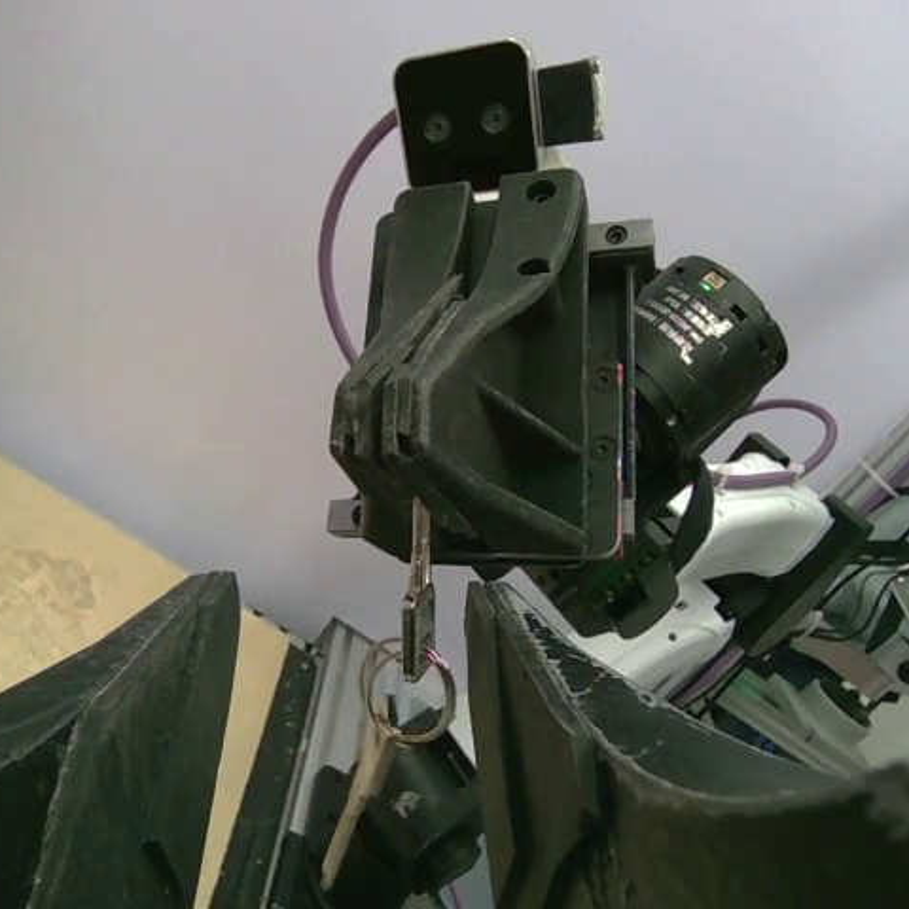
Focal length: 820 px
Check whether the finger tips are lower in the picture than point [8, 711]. No.
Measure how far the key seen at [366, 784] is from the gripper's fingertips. 0.366 m.
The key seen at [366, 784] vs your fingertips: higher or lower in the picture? Lower.
